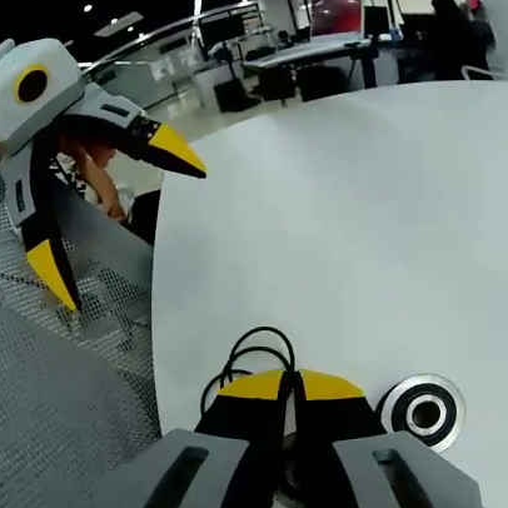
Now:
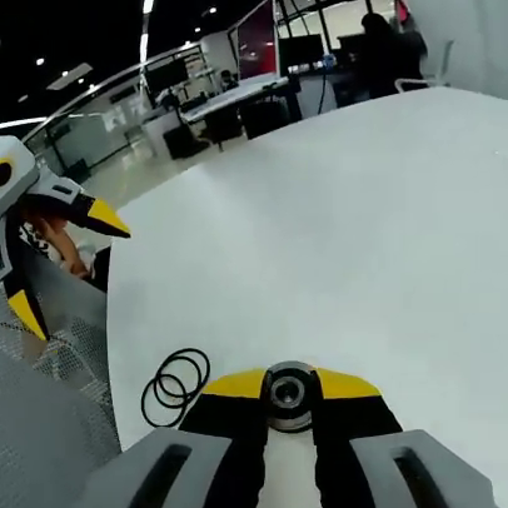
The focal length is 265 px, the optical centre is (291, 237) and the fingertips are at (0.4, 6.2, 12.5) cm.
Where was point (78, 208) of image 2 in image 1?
[135, 133]
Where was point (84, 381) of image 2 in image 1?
[117, 349]
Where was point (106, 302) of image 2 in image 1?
[153, 256]
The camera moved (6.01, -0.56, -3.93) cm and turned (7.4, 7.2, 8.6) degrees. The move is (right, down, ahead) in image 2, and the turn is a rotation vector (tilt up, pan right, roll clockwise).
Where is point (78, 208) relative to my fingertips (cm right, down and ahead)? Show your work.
In image 1: (135, 133)
Lens distortion: too large to triangulate
Depth ≈ 18.7 cm
Right of the camera ≈ -19.9 cm
Down from the camera ≈ -2.8 cm
From the fingertips = (right, down, depth) - fingertips = (-19.9, -2.8, 18.7) - (0.4, 6.2, 12.5) = (-20.3, -9.0, 6.2) cm
Between the fingers? no
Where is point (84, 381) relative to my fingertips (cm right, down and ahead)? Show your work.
In image 1: (117, 349)
Lens distortion: too large to triangulate
Depth ≈ 16.4 cm
Right of the camera ≈ -19.5 cm
Down from the camera ≈ 13.5 cm
From the fingertips = (right, down, depth) - fingertips = (-19.5, 13.5, 16.4) - (0.4, 6.2, 12.5) = (-19.9, 7.3, 3.9) cm
Between the fingers? no
